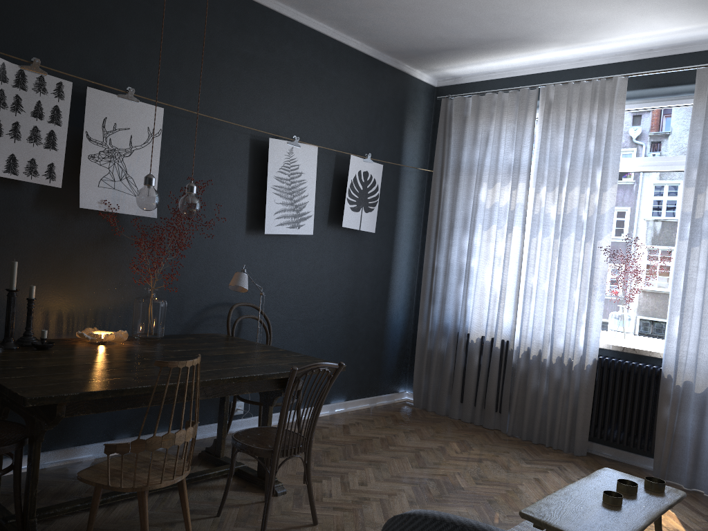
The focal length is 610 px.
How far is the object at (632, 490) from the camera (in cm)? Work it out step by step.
Opposite edges: (602, 499), (665, 482)
Actual span ≈ 23.5 cm
Apparent span = √((665 - 602)² + (499 - 482)²) = 65 px
Depth = focal length · actual span / apparent span = 610 · 23.5 / 65 = 220.5 cm
